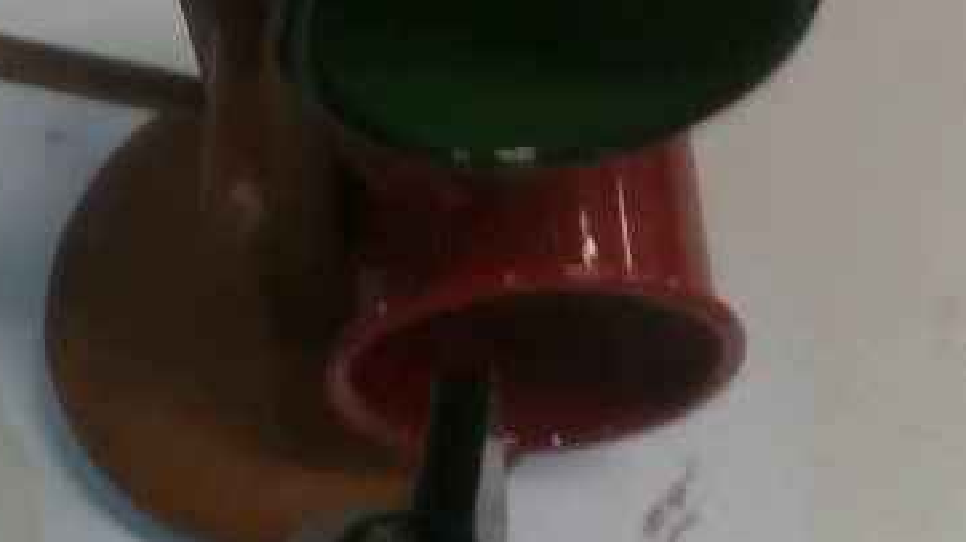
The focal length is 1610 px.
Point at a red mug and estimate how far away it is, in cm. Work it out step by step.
Pixel: (561, 279)
Endpoints: (356, 312), (710, 287)
Size in pixels = √((710 − 356)² + (312 − 287)²) = 355 px
Actual size ≈ 7.6 cm
Distance = focal length × actual size ÷ size in pixels = 1610 × 7.6 ÷ 355 = 34.5 cm
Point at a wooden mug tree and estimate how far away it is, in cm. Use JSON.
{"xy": [188, 399], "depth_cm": 42.7}
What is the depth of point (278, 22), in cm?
25.9
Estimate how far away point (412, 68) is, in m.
0.288
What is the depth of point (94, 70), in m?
0.324
